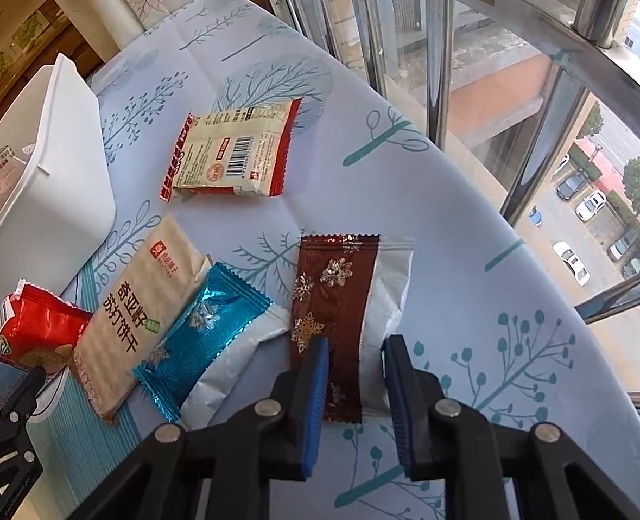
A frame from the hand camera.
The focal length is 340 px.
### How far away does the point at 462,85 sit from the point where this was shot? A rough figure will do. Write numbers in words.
one hundred one centimetres

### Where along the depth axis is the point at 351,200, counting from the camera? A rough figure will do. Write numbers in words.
sixteen centimetres

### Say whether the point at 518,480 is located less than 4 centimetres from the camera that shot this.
no

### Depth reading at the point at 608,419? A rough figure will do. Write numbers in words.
ten centimetres

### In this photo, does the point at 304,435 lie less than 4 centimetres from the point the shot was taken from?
no

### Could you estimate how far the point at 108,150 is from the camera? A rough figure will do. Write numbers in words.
twenty-four centimetres

